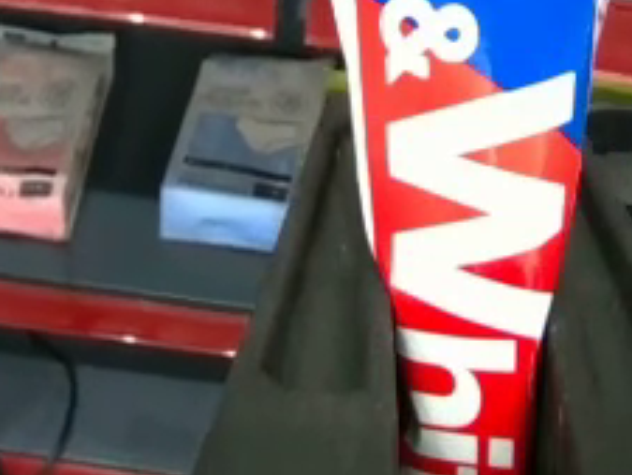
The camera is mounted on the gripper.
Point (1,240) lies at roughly 0.789 meters from the camera.
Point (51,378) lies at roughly 1.130 meters from the camera.
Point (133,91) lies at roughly 0.860 meters from the camera.
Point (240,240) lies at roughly 0.772 meters from the camera.
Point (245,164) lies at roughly 0.772 meters from the camera.
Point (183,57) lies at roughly 0.878 meters from the camera.
